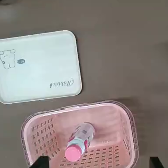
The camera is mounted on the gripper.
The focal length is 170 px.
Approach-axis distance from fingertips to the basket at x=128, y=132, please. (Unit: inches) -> 11.1 inches forward.
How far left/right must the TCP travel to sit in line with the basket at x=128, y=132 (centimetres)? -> Roughly 5.3 centimetres to the right.
